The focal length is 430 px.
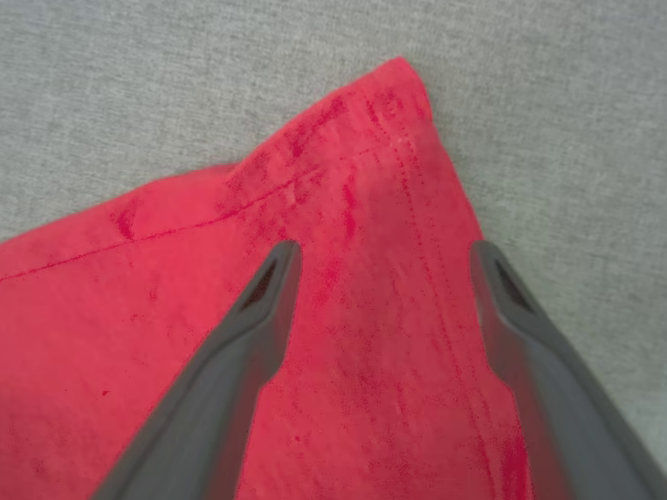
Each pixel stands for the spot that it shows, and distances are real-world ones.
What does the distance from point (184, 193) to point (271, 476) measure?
0.328 ft

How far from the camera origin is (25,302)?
158 millimetres

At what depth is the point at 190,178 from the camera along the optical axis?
0.145 meters

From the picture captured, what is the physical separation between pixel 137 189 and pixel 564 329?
0.151 m

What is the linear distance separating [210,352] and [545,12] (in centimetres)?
13.9

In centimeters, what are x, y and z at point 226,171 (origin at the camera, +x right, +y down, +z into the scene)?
(-3.4, -2.6, 14.2)

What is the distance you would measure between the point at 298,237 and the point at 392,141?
4.3cm

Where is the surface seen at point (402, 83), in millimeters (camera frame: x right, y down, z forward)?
(22, -52, 130)

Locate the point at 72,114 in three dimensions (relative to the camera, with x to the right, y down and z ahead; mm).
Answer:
(-88, -46, 149)

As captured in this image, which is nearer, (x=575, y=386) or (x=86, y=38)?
(x=575, y=386)

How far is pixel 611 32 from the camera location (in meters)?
0.124

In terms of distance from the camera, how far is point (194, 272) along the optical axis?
0.146 metres

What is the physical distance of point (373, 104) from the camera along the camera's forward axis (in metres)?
0.132

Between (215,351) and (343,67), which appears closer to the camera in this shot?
(215,351)

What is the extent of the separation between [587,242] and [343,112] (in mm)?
91

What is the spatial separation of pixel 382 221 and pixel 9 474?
0.164 m

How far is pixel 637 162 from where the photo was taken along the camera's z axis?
0.128 meters

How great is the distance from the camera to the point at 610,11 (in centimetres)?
12.4

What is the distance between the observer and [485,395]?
0.137m

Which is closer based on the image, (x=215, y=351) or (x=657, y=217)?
(x=215, y=351)

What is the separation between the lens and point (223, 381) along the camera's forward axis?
0.072 meters
